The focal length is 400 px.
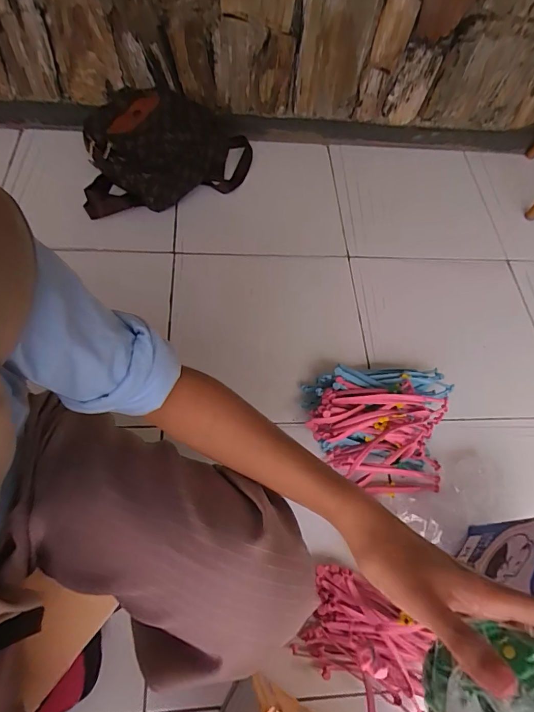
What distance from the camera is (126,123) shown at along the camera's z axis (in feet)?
2.802

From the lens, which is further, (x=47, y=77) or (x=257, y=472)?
(x=47, y=77)

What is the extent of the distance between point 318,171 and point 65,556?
38.43 inches

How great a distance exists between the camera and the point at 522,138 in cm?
108.5

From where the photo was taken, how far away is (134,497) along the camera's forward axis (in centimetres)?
31.5

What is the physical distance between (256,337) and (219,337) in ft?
0.278

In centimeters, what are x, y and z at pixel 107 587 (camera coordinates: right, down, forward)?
(-12.4, 18.1, 31.5)

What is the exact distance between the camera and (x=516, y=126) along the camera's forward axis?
3.476 feet

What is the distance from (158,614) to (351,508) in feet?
0.505

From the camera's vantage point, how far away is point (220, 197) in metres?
0.948

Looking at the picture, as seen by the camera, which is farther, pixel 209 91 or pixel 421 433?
pixel 209 91

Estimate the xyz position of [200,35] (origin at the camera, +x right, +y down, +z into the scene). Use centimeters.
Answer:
(-14.1, -67.7, 85.3)

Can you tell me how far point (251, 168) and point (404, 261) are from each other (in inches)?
17.24

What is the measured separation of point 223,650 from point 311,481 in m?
0.118

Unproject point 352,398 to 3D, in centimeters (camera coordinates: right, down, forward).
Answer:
(14.3, 7.2, 68.4)

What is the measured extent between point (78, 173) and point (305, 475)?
945 mm

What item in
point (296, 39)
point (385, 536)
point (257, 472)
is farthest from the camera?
point (296, 39)

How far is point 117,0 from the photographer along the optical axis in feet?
2.603

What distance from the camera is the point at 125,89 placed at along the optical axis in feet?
3.043

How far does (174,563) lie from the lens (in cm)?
27.4

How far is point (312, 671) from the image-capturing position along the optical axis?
57.1cm

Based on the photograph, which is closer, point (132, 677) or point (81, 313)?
point (81, 313)

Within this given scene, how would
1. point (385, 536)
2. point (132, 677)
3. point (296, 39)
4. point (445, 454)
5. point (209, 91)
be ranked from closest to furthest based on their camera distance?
point (385, 536) < point (132, 677) < point (445, 454) < point (296, 39) < point (209, 91)
